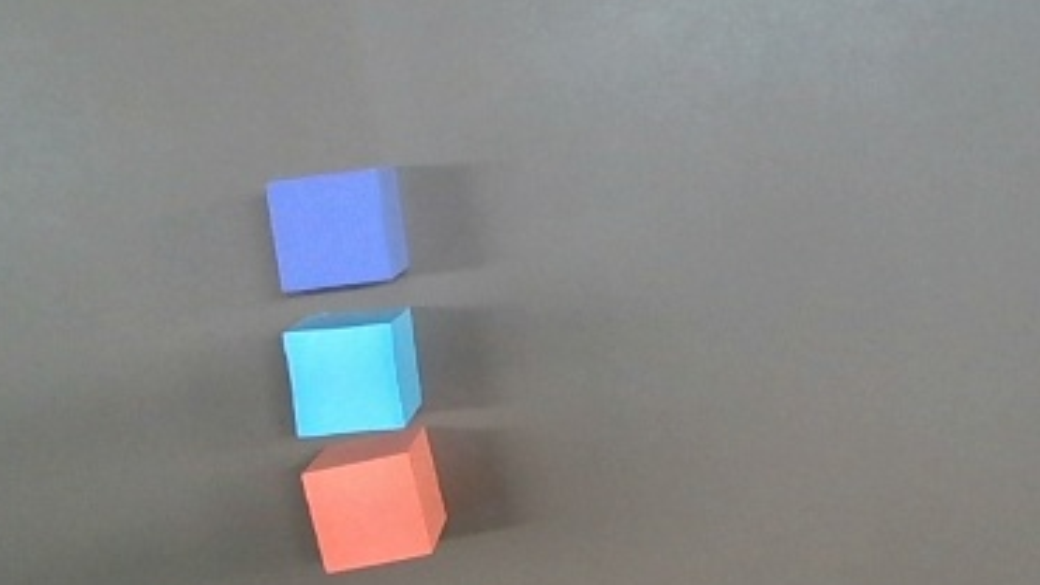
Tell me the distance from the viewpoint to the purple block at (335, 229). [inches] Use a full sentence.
The picture puts the purple block at (335, 229) at a depth of 23.0 in.
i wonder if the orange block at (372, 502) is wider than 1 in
Yes.
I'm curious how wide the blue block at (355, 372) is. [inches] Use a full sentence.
The estimated width of the blue block at (355, 372) is 2.8 in.
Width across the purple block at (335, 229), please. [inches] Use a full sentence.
The physical width of the purple block at (335, 229) comes out to 2.7 in.
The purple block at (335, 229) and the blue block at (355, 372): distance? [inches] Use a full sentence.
The 3D distance between the purple block at (335, 229) and the blue block at (355, 372) comes to 3.1 in.
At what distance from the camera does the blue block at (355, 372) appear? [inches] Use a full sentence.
The blue block at (355, 372) is at a depth of 23.4 in.
